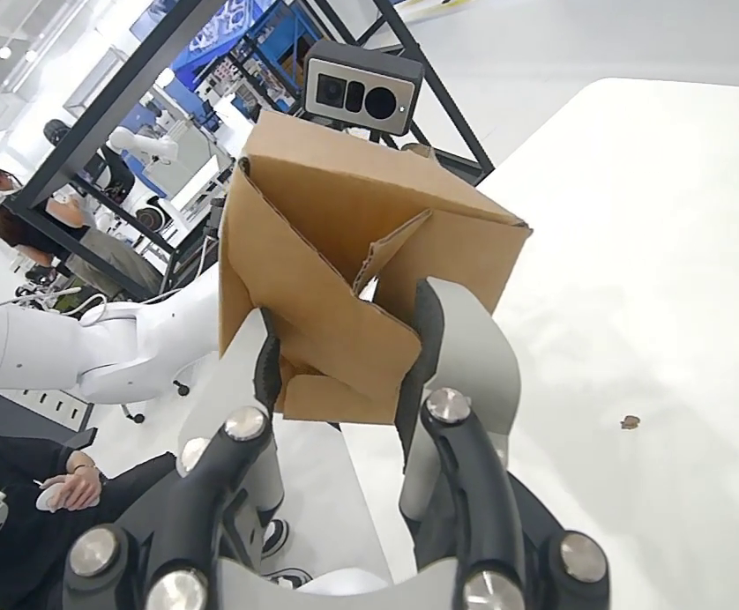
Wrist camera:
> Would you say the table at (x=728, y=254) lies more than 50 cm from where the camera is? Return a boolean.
false
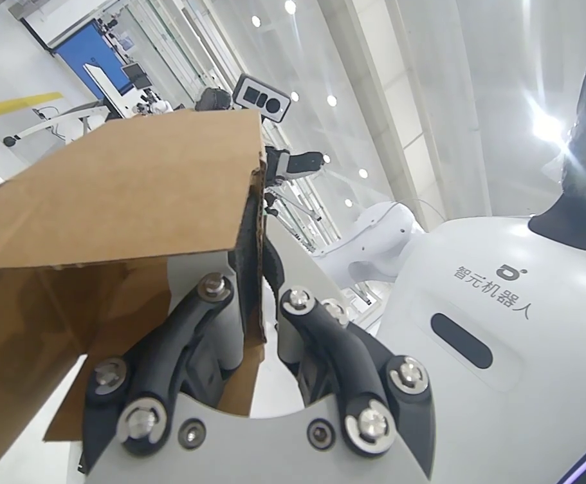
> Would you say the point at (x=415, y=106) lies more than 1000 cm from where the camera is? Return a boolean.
false
